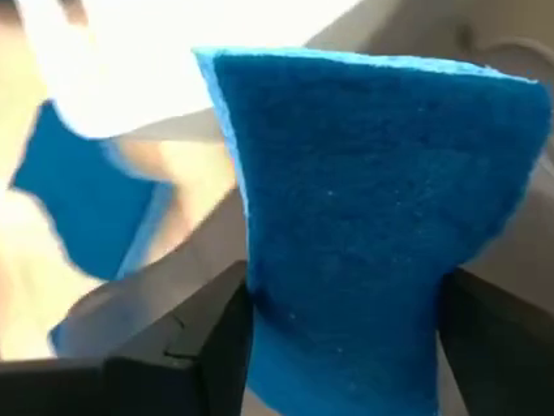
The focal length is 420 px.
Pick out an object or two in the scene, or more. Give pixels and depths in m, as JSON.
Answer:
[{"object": "bright-blue sponge", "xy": [379, 205], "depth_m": 0.081}]

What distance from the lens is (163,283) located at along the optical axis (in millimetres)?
228

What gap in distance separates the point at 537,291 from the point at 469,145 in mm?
96

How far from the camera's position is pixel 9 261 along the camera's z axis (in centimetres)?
29.6

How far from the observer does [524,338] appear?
6.7 centimetres

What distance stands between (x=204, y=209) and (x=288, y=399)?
4.94 inches

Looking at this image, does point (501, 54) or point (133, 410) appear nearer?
point (133, 410)

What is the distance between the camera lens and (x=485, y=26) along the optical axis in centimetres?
15.3

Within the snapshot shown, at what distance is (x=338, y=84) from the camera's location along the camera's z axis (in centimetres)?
7.1

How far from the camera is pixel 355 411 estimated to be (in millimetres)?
108

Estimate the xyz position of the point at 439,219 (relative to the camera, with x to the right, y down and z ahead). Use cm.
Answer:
(3.3, 0.2, 8.3)

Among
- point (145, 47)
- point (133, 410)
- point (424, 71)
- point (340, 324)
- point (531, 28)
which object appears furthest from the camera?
point (145, 47)

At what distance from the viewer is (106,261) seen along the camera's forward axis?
0.234m

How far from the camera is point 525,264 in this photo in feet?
0.470

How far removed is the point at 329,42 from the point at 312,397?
13.9cm

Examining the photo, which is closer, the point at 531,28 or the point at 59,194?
the point at 531,28

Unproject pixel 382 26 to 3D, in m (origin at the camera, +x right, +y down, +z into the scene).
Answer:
(0.044, -0.075, 0.171)

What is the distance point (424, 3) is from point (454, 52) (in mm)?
24
